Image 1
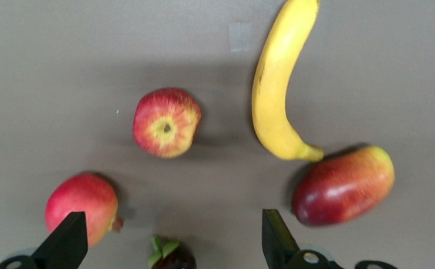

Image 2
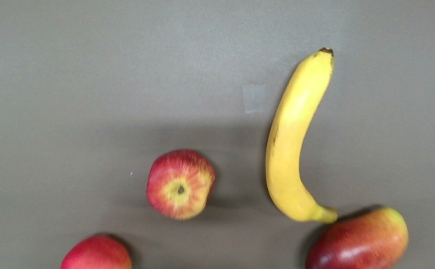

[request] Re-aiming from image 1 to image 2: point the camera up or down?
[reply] up
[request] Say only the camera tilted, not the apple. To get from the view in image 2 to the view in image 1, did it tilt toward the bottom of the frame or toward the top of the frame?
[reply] toward the bottom of the frame
